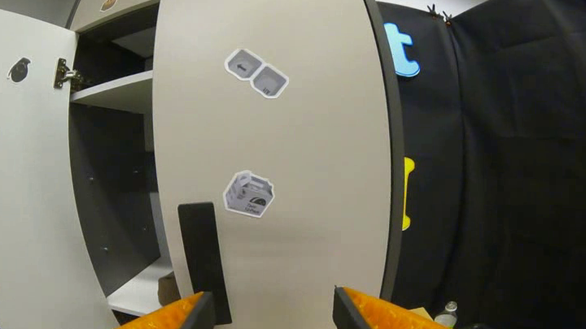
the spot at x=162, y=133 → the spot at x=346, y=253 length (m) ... 0.273
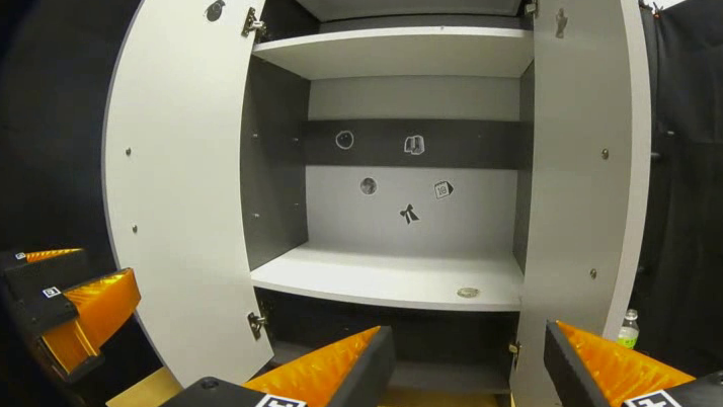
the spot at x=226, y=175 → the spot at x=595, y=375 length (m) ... 0.526
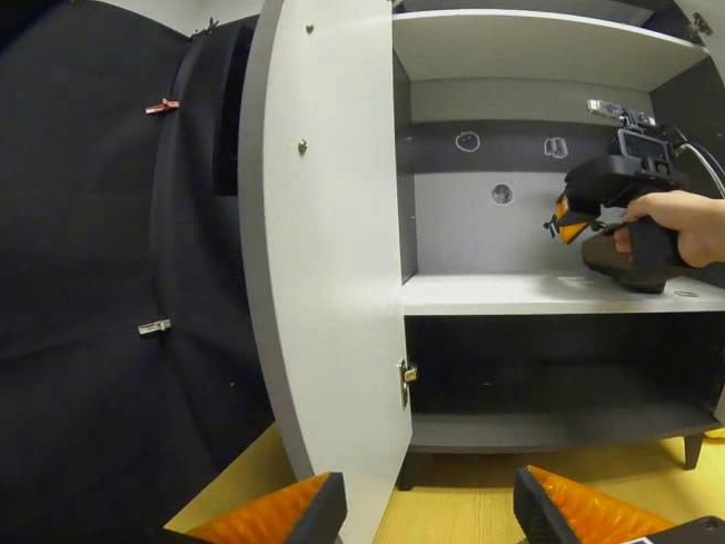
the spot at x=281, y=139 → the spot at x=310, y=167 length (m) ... 0.033
